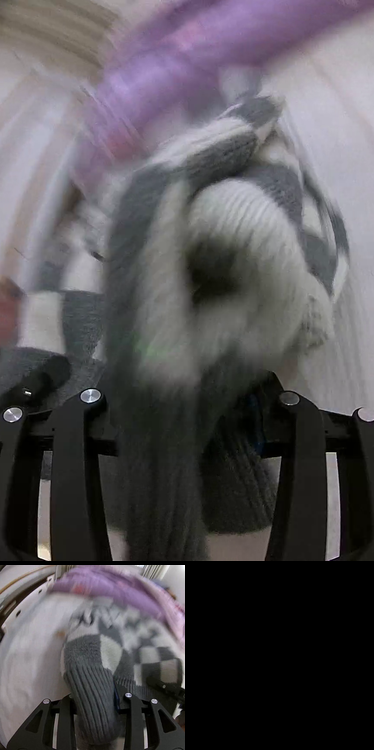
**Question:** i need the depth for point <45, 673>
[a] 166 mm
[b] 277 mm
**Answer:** a

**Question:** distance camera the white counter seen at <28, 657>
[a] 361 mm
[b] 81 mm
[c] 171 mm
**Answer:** c

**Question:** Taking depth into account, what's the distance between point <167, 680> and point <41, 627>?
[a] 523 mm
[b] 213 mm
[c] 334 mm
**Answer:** c

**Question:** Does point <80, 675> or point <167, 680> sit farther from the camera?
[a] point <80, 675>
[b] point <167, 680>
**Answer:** b

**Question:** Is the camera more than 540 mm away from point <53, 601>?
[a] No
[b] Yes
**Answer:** a

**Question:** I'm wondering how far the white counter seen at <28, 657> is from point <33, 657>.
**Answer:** 14 mm

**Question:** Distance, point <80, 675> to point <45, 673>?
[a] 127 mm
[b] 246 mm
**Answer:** a

